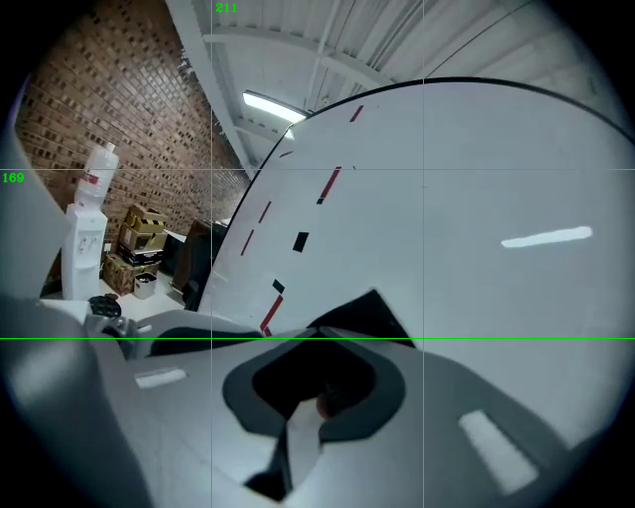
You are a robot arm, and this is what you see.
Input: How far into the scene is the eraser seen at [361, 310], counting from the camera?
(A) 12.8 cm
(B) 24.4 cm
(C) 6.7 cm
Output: A
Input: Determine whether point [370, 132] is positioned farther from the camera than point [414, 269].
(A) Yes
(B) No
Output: A
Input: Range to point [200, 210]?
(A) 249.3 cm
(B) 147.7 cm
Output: A
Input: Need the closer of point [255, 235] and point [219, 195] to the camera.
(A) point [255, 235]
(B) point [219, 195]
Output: A
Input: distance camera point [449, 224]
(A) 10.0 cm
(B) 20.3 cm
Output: A
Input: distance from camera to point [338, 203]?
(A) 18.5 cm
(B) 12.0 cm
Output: A
